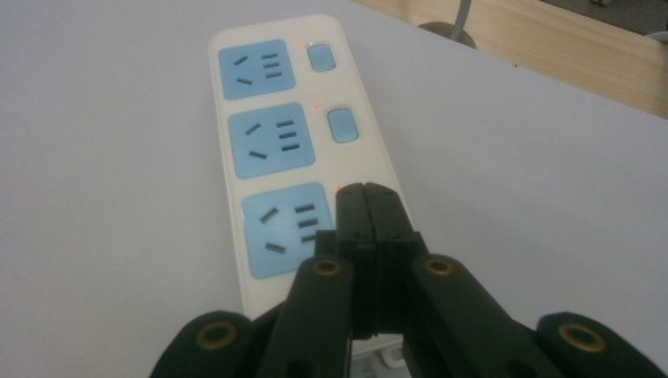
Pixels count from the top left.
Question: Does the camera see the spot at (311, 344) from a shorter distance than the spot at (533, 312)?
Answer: Yes.

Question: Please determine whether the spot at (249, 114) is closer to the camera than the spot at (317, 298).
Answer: No.

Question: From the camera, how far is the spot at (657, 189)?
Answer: 17.6 cm.

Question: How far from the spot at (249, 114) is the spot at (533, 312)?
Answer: 15.6 cm.

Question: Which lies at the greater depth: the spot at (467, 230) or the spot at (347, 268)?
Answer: The spot at (467, 230).

